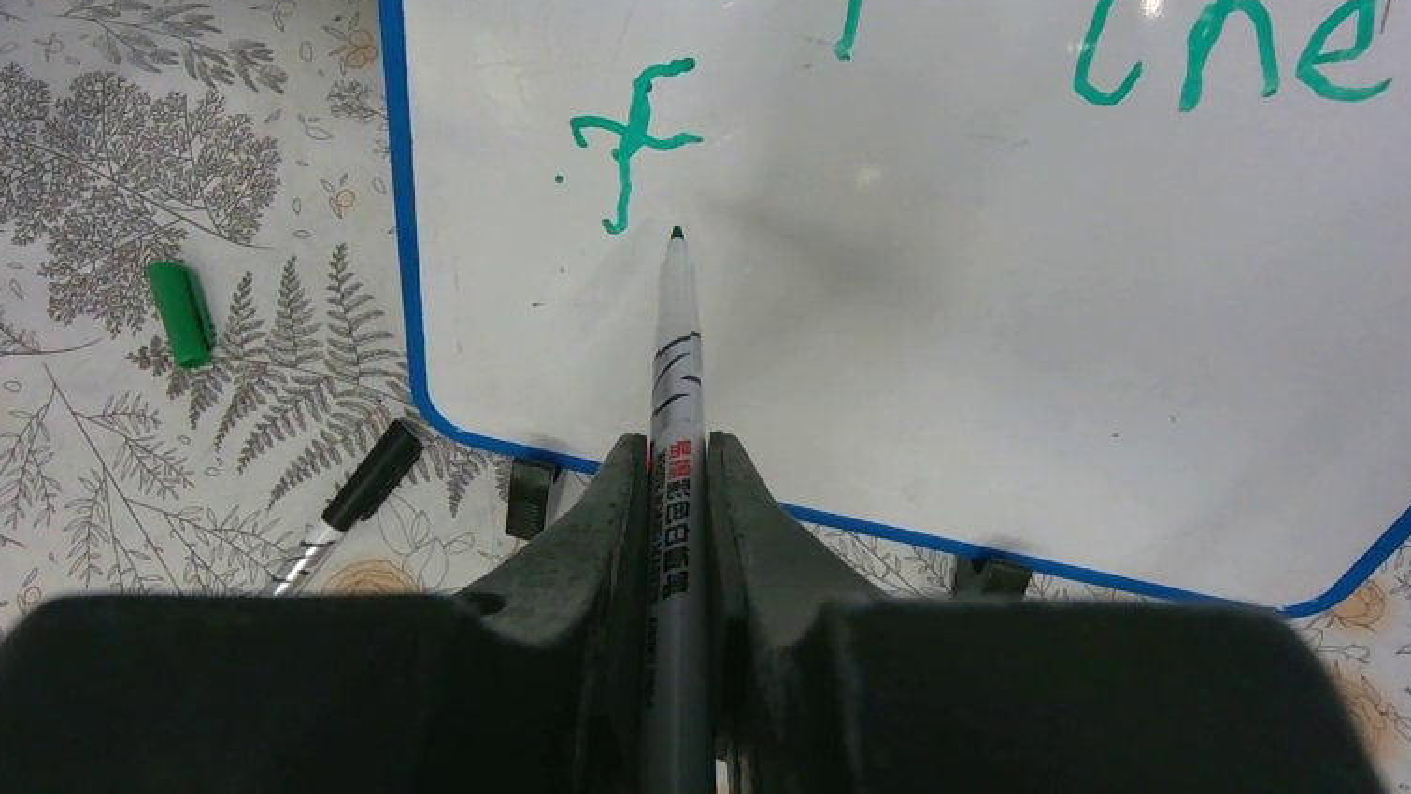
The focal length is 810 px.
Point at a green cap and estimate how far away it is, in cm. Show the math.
Position in the image: (180, 314)
Edges: (166, 259), (201, 366)
Size in pixels = √((201 - 166)² + (366 - 259)²) = 113 px
Physical size ≈ 4.3 cm
Depth = focal length · physical size / size in pixels = 810 · 4.3 / 113 = 30.8 cm
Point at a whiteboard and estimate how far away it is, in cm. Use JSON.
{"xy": [1041, 311], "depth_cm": 21.1}
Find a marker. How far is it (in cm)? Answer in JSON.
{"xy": [675, 383], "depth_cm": 15.3}
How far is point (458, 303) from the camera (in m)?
0.244
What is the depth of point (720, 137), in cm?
19.8
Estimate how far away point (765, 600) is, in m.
0.075
